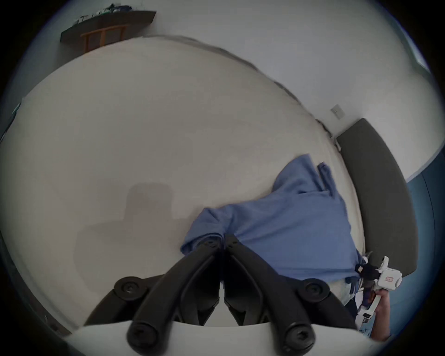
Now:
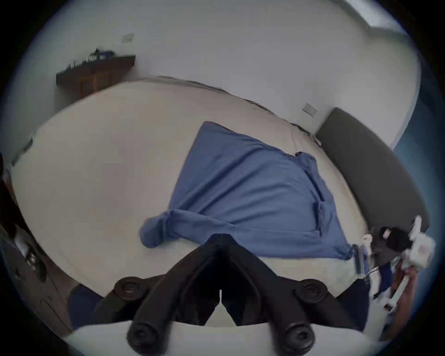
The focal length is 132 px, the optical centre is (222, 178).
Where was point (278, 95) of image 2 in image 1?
[310, 87]
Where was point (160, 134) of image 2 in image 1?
[182, 111]
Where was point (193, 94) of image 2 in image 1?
[222, 62]
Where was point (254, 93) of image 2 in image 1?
[285, 77]
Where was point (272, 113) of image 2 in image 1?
[300, 103]
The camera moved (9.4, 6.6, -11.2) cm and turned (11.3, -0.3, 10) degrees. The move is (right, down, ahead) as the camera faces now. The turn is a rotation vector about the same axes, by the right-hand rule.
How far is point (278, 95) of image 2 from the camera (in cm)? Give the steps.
Match in image 1: (310, 87)
Lens distortion: too large to triangulate
Depth by eye ≈ 108.7 cm
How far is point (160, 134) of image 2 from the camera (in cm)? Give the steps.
Match in image 1: (182, 111)
Lens distortion: too large to triangulate
Depth by eye ≈ 34.8 cm
